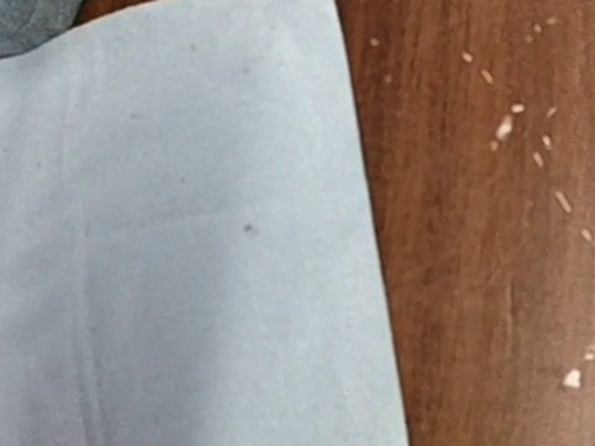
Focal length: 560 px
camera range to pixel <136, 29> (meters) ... 0.128
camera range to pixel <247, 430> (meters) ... 0.101
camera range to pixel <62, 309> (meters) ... 0.116
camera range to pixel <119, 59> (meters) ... 0.127
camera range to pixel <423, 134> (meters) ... 0.106
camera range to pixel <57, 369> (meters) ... 0.114
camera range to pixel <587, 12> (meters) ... 0.104
